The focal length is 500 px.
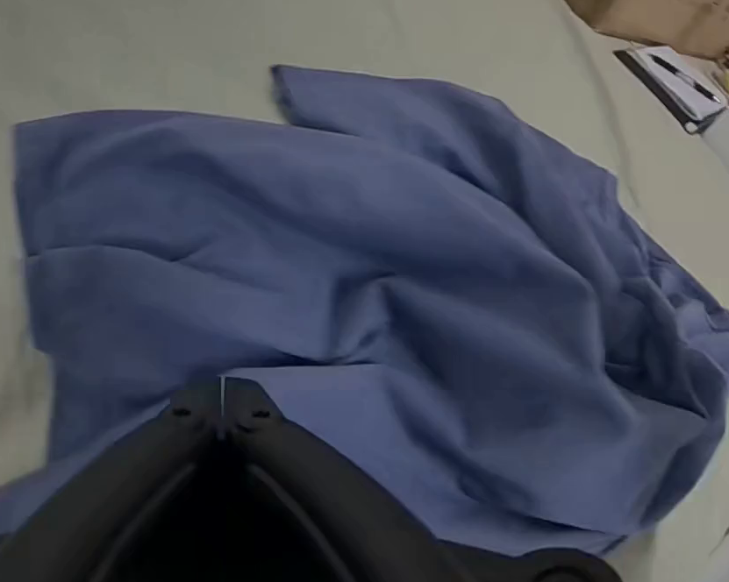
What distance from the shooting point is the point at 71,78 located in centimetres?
29.3

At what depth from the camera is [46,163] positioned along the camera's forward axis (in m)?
0.26

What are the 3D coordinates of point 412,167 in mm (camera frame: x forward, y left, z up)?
(305, -31, 74)

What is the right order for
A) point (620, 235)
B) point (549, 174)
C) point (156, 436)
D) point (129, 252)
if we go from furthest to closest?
point (620, 235) > point (549, 174) > point (129, 252) > point (156, 436)

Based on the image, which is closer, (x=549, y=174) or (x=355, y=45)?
(x=549, y=174)

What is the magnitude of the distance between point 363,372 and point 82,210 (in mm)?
182

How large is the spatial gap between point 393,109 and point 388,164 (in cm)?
8.5

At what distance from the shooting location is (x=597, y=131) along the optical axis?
1.620 ft

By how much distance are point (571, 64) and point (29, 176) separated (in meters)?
0.59

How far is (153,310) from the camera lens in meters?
0.24

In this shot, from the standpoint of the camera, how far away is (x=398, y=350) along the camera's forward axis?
0.28 metres

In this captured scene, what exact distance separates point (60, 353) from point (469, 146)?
300mm

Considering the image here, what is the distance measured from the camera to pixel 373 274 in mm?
300

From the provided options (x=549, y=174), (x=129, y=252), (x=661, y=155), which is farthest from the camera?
(x=661, y=155)

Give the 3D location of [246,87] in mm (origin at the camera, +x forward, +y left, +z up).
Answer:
(348, 86, 154)

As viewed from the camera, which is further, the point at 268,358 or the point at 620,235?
the point at 620,235

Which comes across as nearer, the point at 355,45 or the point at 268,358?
the point at 268,358

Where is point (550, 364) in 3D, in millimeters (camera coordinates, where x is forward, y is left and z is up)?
(264, -101, -42)

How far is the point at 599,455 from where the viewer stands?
0.818 ft

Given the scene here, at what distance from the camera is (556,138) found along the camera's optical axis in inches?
18.06

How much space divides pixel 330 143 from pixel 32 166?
19.0 centimetres

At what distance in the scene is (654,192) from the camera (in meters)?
0.48

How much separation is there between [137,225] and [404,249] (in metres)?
0.16
